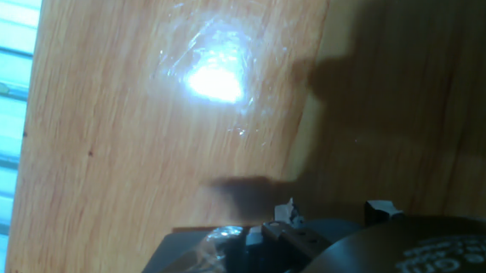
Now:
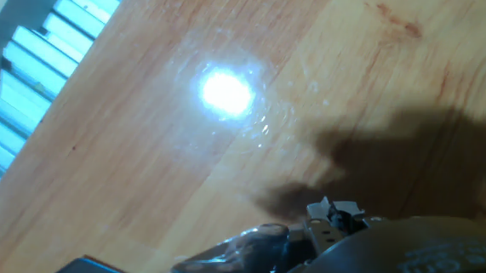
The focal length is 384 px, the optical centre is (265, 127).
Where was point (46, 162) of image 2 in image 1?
[61, 190]
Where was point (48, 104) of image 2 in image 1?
[24, 105]
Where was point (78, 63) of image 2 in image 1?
[36, 27]
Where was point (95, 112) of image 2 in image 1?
[97, 89]
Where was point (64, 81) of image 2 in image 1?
[29, 60]
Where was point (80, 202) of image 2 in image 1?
[135, 225]
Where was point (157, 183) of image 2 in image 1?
[231, 154]
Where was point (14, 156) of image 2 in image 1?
[12, 196]
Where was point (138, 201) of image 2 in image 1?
[215, 190]
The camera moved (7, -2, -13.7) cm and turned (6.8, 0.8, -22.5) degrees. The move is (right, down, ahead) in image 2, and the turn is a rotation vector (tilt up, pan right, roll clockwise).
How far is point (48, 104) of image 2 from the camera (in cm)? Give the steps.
In image 1: (24, 105)
Lens distortion: small
With the camera's turn undone = (24, 105) rotated by (-6.8, -0.8, 22.5) degrees = (38, 58)
Parallax in y = 58 − 104 = -46 px
Pixels from centre = 58 − 127 = -69 px
Depth = (focal length × move down − pixels from centre × move ahead) ÷ parallax = (384 × (-2) − (-69) × (-13.7)) ÷ (-46) = (-768 − 945.3) ÷ (-46) = -1713.3 ÷ (-46) = 37.2 cm
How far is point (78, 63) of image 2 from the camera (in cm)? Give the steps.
In image 1: (36, 27)
Lens distortion: small
With the camera's turn undone = (36, 27) rotated by (-6.8, -0.8, 22.5) degrees = (83, -5)
Parallax in y = -5 − 63 = -68 px
Pixels from centre = -5 − 127 = -132 px
Depth = (focal length × move down − pixels from centre × move ahead) ÷ parallax = (384 × (-2) − (-132) × (-13.7)) ÷ (-68) = (-768 − 1808.4) ÷ (-68) = -2576.4 ÷ (-68) = 37.9 cm
